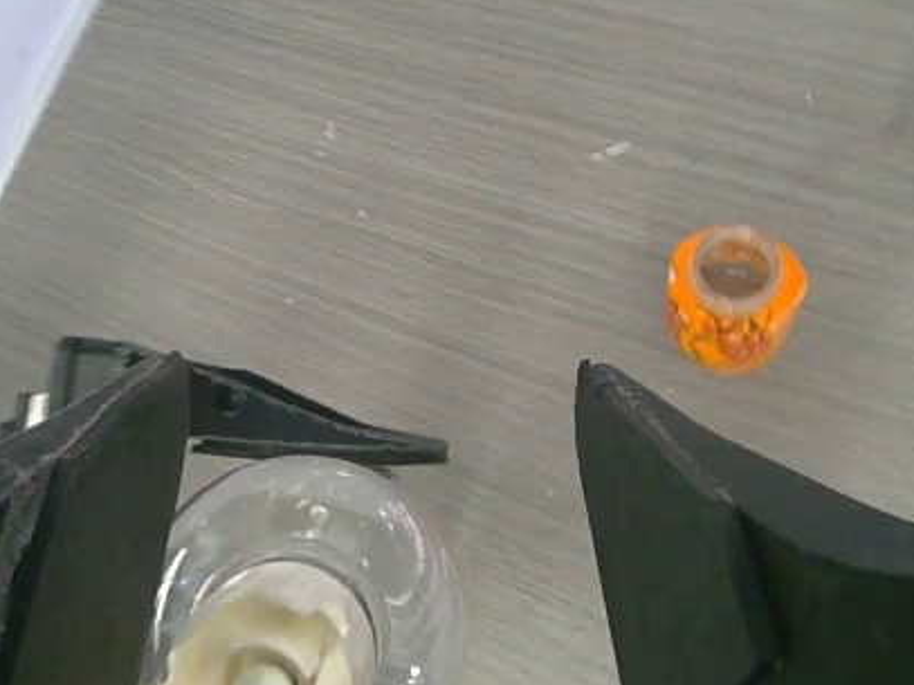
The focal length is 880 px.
the orange bottle at [737, 279]_width: 6 cm
the orange bottle at [737, 279] camera range: 39 cm
